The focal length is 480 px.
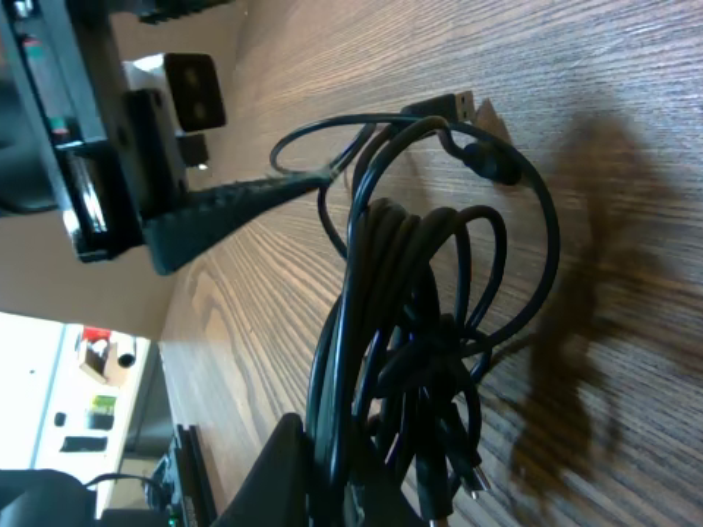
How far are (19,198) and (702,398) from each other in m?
0.226

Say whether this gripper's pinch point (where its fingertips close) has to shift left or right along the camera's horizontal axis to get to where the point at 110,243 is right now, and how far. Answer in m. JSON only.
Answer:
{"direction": "left", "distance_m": 0.085}

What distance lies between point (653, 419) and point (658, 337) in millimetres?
20

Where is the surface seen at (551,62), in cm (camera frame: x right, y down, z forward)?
(7.2, -7.3, 17.4)

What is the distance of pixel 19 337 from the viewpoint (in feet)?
6.603

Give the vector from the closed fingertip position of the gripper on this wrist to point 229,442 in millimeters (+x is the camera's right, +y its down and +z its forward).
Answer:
(-98, 117, 301)

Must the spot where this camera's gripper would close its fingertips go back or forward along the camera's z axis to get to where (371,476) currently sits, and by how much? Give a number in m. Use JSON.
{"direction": "back", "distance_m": 0.028}

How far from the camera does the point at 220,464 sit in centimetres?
40.3

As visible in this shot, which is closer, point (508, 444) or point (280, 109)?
point (508, 444)

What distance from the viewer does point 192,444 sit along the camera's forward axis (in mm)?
473

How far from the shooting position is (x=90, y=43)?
0.511 feet

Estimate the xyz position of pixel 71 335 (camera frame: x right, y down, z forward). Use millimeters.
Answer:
(-1259, 325, 2051)

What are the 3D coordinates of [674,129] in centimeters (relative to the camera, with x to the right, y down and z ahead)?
(8.7, -3.6, 13.2)

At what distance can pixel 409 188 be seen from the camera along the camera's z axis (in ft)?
0.782

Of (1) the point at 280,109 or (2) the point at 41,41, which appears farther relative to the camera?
(1) the point at 280,109

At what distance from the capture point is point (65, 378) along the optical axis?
2003mm

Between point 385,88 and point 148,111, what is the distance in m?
0.146

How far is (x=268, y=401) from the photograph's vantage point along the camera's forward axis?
1.111 ft

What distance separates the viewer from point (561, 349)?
0.146 meters

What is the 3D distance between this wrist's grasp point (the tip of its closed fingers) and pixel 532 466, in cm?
8.3

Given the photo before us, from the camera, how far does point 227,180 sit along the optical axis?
0.633 meters

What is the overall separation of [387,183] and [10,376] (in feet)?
7.871

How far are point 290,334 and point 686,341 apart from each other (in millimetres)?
247

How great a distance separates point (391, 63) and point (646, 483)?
24.4 cm

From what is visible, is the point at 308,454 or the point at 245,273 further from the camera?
the point at 245,273

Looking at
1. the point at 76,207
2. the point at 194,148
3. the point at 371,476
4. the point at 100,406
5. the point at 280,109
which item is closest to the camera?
the point at 371,476

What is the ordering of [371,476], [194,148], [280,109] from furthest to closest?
[280,109], [194,148], [371,476]
